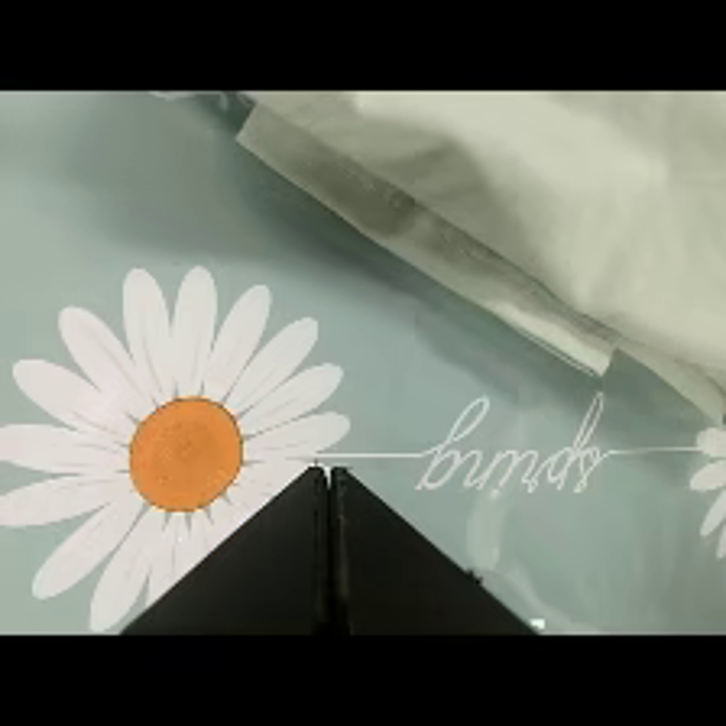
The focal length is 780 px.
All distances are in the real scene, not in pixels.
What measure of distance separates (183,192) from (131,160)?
0.059 ft

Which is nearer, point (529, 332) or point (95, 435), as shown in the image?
point (95, 435)

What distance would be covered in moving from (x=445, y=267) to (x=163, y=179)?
110 mm

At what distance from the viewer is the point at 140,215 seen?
234 millimetres

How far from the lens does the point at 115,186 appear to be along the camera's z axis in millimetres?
229

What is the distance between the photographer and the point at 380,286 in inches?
10.97

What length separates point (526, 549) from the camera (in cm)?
33.5

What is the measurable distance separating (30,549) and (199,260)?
0.332ft

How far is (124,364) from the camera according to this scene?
23.8 cm

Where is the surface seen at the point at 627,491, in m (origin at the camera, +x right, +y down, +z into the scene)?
(0.133, 0.053, 0.359)

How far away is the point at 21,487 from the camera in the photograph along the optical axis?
0.228m

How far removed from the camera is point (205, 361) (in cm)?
25.1

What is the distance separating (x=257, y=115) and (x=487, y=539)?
190 mm

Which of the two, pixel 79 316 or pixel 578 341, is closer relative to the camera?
pixel 79 316

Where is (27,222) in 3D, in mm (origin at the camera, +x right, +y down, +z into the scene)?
(-88, -43, 219)

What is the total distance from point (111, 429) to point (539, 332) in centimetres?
17.4

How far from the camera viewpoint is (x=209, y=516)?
0.259 m

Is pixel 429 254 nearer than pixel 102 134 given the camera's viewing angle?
No

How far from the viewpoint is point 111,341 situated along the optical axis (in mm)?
235

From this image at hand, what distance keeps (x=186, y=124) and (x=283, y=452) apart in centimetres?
11.1

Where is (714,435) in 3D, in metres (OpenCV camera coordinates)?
(0.185, 0.030, 0.383)
